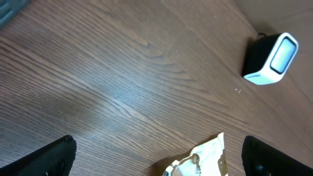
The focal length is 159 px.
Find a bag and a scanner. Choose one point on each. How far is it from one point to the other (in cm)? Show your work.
Bag: pixel (205, 159), depth ≈ 35.0 cm
Scanner: pixel (272, 58), depth ≈ 38.2 cm
Gap across the image ≈ 28.8 cm
Depth gap = 38.2 − 35.0 = 3.2 cm
Total distance = √(gap across the image² + depth gap²) = √(28.8² + 3.2²) = 29.0 cm
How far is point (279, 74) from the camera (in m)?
0.408
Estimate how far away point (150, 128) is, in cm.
30.4
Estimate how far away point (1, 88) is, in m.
0.203
